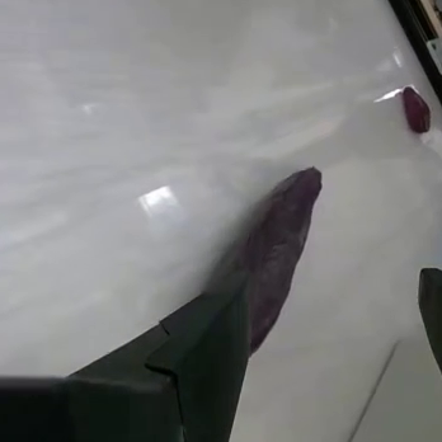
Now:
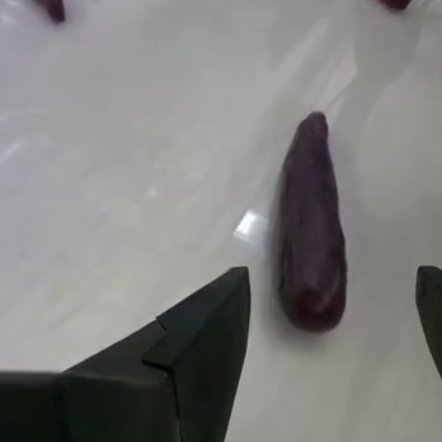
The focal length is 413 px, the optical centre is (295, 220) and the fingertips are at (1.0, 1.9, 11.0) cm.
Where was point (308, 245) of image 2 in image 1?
[258, 283]
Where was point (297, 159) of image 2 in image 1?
[285, 201]
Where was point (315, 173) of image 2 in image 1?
[293, 222]
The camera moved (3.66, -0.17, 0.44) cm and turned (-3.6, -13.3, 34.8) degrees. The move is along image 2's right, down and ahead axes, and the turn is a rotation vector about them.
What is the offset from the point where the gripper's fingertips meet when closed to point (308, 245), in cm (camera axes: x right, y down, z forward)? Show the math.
In image 1: (258, 283)
Lens distortion: small
Without the rotation = (258, 283) rotated by (3.6, 13.3, -34.8) degrees = (384, 240)
Disparity in x = 384 - 308 = 76 px
Pixels from centre = 384 - 295 = 89 px
Depth = (focal length * move right - pixels from centre * move ahead) / disparity = (413 * 3.66 - 89 * 0.44) / 76 = (1511.58 - 39.16) / 76 = 1472.42 / 76 = 19.4 cm
Right of the camera = (x - centre x) * depth / focal length = (308 - 295) * 19.4 / 413 = 0.6 cm
Down from the camera = (y - centre y) * depth / focal length = (245 - 220) * 19.4 / 413 = 1.2 cm
From the fingertips = (right, down, depth) - fingertips = (0.6, 1.2, 19.4) - (1.0, 1.9, 11.0) = (-0.4, -0.7, 8.4) cm
Between the fingers? no
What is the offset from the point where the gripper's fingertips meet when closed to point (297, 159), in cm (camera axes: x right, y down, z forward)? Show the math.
In image 1: (285, 201)
Lens distortion: small
Without the rotation = (285, 201) rotated by (3.6, 13.3, -34.8) degrees = (359, 156)
Disparity in x = 359 - 297 = 62 px
Pixels from centre = 359 - 295 = 64 px
Depth = (focal length * move right - pixels from centre * move ahead) / disparity = (413 * 3.66 - 64 * 0.44) / 62 = (1511.58 - 28.16) / 62 = 1483.42 / 62 = 23.9 cm
Right of the camera = (x - centre x) * depth / focal length = (297 - 295) * 23.9 / 413 = 0.1 cm
Down from the camera = (y - centre y) * depth / focal length = (159 - 220) * 23.9 / 413 = -3.5 cm
From the fingertips = (right, down, depth) - fingertips = (0.1, -3.5, 23.9) - (1.0, 1.9, 11.0) = (-0.9, -5.4, 12.9) cm
Between the fingers? no
